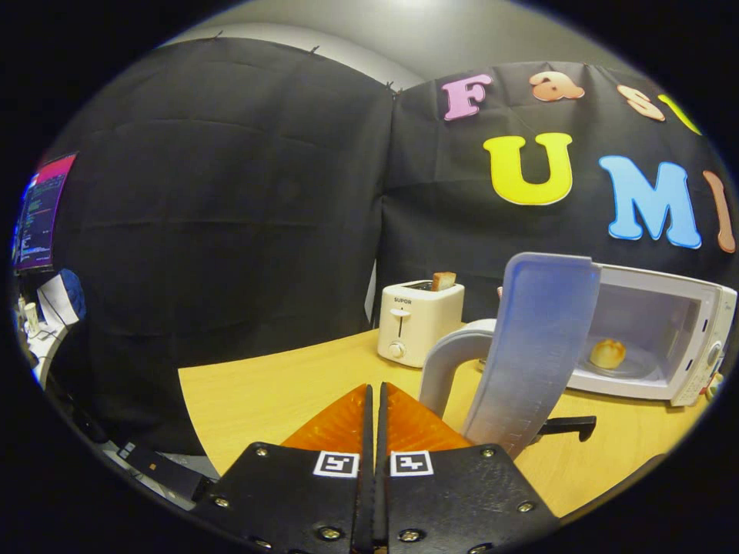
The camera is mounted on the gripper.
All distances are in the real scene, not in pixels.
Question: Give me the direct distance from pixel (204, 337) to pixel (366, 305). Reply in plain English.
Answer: The actual distance between pixel (204, 337) and pixel (366, 305) is close to 63.7 centimeters.

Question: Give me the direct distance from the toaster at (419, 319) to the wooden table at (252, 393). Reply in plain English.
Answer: The actual distance between the toaster at (419, 319) and the wooden table at (252, 393) is close to 31.9 centimeters.

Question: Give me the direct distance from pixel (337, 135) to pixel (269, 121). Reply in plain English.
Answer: The actual distance between pixel (337, 135) and pixel (269, 121) is close to 27.7 centimeters.

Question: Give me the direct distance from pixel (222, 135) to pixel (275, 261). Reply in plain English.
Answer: The actual distance between pixel (222, 135) and pixel (275, 261) is close to 52.4 centimeters.

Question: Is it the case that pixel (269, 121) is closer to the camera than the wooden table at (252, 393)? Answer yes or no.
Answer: No.

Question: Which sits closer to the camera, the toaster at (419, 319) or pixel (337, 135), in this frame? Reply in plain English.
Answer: Of the toaster at (419, 319) and pixel (337, 135), the lower depth value goes to the toaster at (419, 319).

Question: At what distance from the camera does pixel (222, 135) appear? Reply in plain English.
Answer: The distance between the lens and pixel (222, 135) is 56.5 centimeters.

